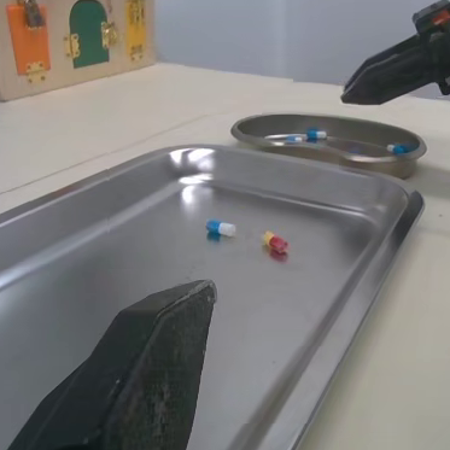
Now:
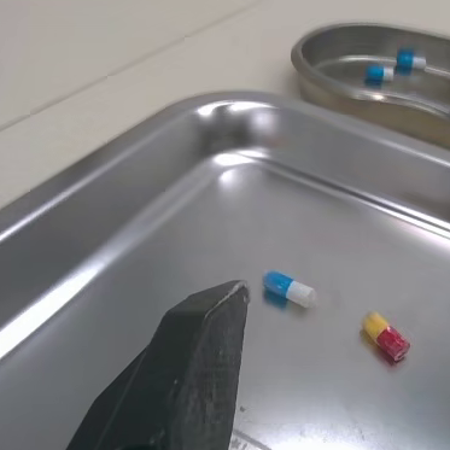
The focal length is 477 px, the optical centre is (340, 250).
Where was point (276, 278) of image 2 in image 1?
[213, 222]
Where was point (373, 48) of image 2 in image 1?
[290, 129]
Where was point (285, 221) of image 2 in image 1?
[222, 206]
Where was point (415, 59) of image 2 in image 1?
[318, 133]
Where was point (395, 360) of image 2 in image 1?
[280, 253]
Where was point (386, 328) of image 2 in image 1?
[273, 236]
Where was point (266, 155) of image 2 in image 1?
[215, 178]
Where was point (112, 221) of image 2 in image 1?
[117, 203]
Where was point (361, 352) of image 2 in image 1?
[261, 251]
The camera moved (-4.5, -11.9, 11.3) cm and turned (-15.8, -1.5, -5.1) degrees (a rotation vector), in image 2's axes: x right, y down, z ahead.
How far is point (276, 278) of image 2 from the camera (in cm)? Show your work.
In image 1: (213, 222)
Lens distortion: small
Corrected for the turn = (213, 222) rotated by (15.8, 1.5, 5.1) degrees = (228, 74)
Disparity in y = 74 - 278 = -204 px
Pixels from centre = 74 - 250 = -176 px
Depth = (focal length × move down - pixels from centre × move ahead) / disparity = (477 × (-11.9) - (-176) × 11.3) / (-204) = (-5676.3 - (-1988.8)) / (-204) = -3687.5 / (-204) = 18.1 cm
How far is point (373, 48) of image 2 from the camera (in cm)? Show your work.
In image 1: (290, 129)
Lens distortion: small
Corrected for the turn = (290, 129) rotated by (15.8, 1.5, 5.1) degrees = (316, -29)
Disparity in y = -29 - 48 = -77 px
Pixels from centre = -29 - 250 = -279 px
Depth = (focal length × move down - pixels from centre × move ahead) / disparity = (477 × (-11.9) - (-279) × 11.3) / (-77) = (-5676.3 - (-3152.7)) / (-77) = -2523.6 / (-77) = 32.8 cm
